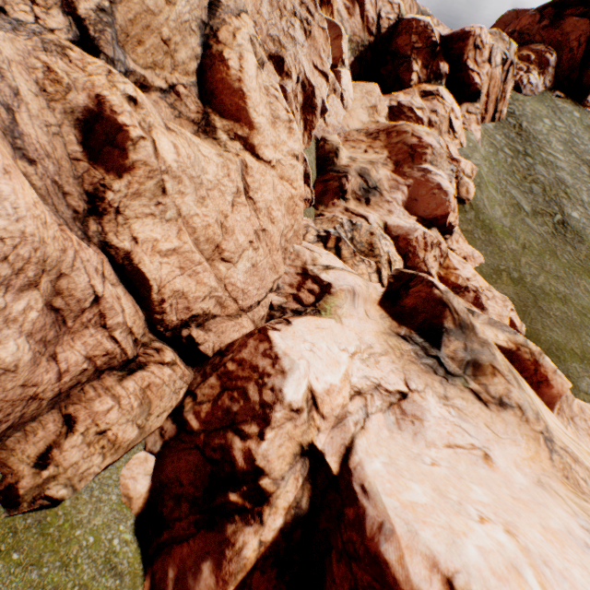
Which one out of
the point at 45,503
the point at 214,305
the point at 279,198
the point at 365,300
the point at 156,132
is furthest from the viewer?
the point at 365,300

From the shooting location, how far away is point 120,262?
5543 mm

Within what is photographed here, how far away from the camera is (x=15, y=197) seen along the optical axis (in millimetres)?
3527

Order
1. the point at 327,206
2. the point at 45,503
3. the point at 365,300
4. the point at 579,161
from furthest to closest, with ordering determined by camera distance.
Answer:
1. the point at 579,161
2. the point at 327,206
3. the point at 365,300
4. the point at 45,503

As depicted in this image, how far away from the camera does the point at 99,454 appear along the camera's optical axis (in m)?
4.92

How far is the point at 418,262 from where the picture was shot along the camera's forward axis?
13070 millimetres

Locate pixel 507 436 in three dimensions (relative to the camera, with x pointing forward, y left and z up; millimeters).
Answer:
(7293, -5253, -3498)

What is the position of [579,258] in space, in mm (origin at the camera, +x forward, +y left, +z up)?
(19516, -18814, 2409)

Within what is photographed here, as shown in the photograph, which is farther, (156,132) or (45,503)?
(156,132)

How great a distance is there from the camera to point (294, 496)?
5117mm

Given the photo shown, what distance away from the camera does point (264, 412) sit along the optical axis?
17.4 feet

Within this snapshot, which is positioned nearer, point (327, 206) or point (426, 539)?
point (426, 539)

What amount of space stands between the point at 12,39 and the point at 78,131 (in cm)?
127

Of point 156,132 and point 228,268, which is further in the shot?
point 228,268

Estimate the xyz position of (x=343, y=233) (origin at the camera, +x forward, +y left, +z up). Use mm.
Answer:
(11109, -1823, 2309)

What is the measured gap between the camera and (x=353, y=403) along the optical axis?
6312mm

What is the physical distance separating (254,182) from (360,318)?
5.00m

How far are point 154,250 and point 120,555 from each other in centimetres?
519

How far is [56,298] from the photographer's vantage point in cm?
444

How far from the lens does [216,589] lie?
4359 millimetres

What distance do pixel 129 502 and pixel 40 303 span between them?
3693 mm

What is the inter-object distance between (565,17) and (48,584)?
5698cm

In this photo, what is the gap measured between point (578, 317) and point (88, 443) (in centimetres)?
2265
